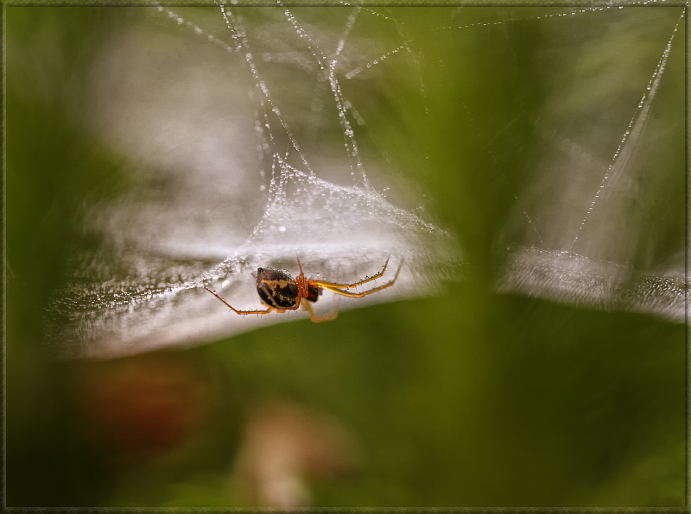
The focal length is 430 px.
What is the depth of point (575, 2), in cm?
3.4
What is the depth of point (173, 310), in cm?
4.1
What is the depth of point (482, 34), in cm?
3.3
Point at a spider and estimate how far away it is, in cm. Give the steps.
Position in the image: (302, 288)
Opposite edges: (204, 288), (394, 281)
Size in the image = sqrt((394 - 204)^2 + (288 - 281)^2) = 190 px
Actual size: about 1.8 cm
Depth = focal length * actual size / size in the image = 430 * 1.8 / 190 = 4.1 cm
